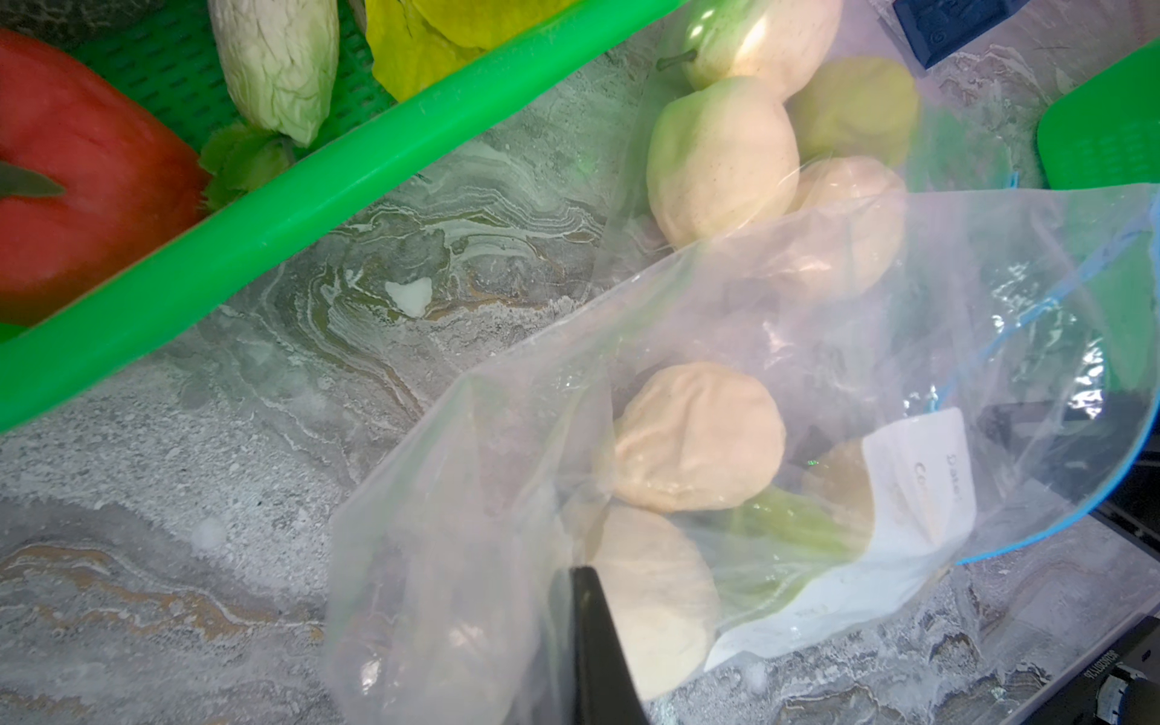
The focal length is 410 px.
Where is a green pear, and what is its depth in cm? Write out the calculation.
Location: (722, 149)
Endpoints: (697, 92), (740, 227)
Span in the image = √((740 − 697)² + (227 − 92)²) = 142 px
Actual span ≈ 6.0 cm
Distance = focal length × actual span ÷ span in the image = 410 × 6.0 ÷ 142 = 17.3 cm
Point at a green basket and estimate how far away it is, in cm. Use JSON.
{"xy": [159, 61], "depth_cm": 16.6}
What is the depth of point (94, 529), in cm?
16.1
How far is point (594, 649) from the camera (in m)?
0.069
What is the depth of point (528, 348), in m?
0.208
